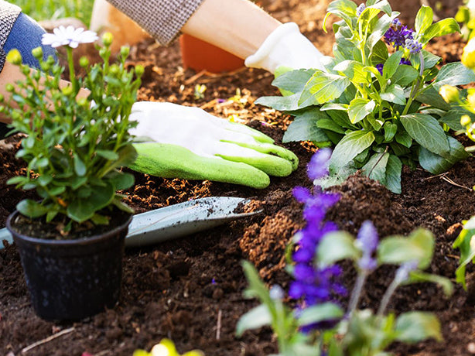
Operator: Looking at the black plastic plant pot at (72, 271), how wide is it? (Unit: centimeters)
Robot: I'd say 9.2cm.
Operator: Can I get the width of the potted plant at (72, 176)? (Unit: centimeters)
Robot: Somewhere near 11.3cm.
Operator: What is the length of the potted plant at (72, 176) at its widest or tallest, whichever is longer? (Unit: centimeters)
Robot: Best guess, 26.9cm.
